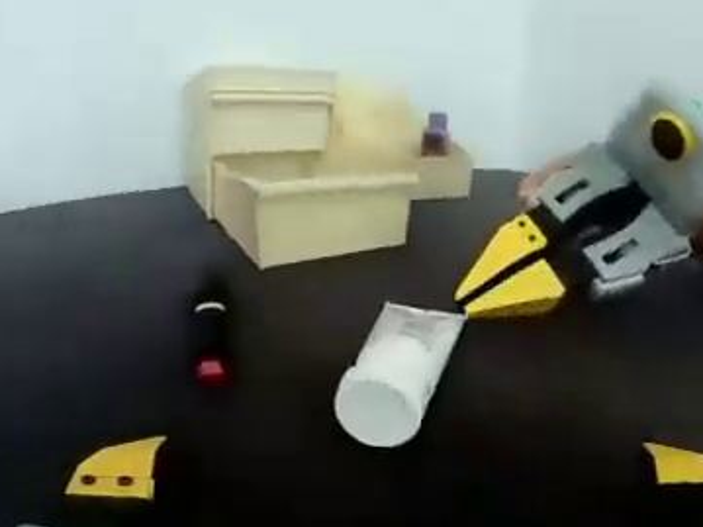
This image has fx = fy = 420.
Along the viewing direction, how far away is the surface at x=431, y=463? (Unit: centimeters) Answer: 11.8
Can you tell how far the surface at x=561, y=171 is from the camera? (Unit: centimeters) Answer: 20.8
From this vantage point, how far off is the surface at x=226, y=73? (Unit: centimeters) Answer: 34.3
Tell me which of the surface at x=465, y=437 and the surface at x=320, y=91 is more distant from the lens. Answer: surface at x=320, y=91
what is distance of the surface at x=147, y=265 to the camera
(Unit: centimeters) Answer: 26.5
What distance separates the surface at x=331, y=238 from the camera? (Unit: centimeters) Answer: 29.7
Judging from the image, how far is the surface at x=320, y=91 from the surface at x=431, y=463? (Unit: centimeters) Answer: 36.9
